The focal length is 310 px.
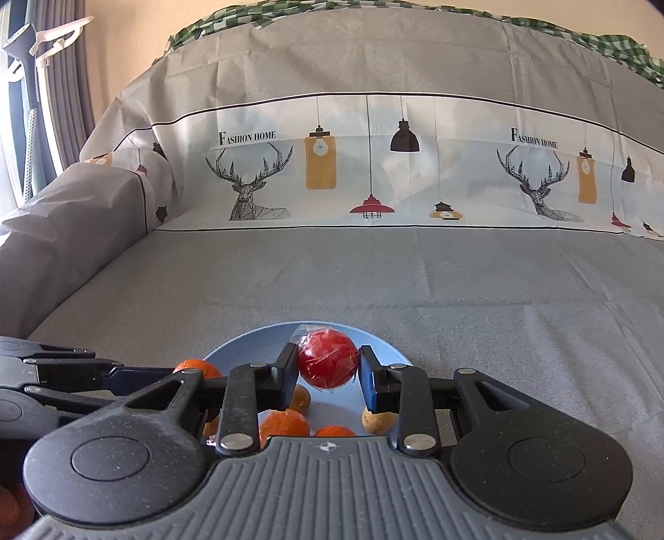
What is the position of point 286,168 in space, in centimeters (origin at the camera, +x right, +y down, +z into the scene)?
(-8.5, -22.5, 61.1)

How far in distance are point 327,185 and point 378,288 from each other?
0.309m

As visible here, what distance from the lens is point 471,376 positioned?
3.40 inches

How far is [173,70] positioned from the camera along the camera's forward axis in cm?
55.2

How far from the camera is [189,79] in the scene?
0.554 metres

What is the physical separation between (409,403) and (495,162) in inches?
25.02

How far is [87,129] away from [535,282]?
4.326 feet

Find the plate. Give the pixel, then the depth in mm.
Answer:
[390, 351], 259 mm

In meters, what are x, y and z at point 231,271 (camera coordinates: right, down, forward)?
(-0.139, -0.011, 0.436)

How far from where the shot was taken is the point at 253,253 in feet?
1.561

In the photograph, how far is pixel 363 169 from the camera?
1.934 ft

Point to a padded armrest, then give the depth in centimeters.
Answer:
(71, 233), 35.3 centimeters

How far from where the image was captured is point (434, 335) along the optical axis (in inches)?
11.96

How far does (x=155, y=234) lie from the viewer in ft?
1.819

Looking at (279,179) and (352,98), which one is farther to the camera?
(279,179)

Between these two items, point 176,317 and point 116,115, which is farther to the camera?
point 116,115

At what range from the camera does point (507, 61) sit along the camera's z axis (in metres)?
0.464

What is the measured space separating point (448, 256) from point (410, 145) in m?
0.268

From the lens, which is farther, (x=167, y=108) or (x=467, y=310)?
(x=167, y=108)
